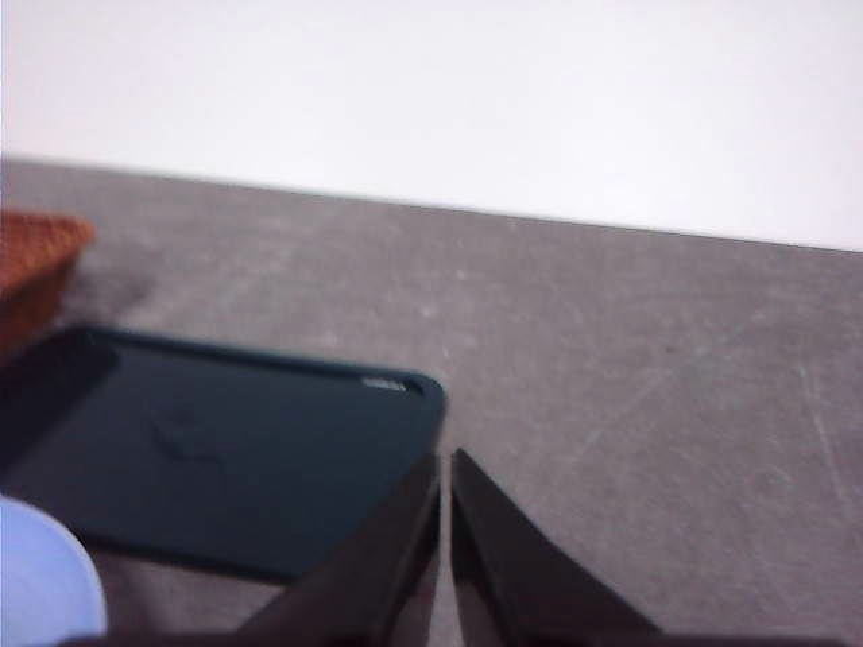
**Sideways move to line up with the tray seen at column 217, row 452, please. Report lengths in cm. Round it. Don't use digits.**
left: twelve centimetres

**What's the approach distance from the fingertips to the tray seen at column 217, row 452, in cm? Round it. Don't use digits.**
seventeen centimetres

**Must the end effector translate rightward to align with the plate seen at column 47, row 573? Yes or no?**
no

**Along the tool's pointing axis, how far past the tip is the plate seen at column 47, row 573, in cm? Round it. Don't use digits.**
nine centimetres

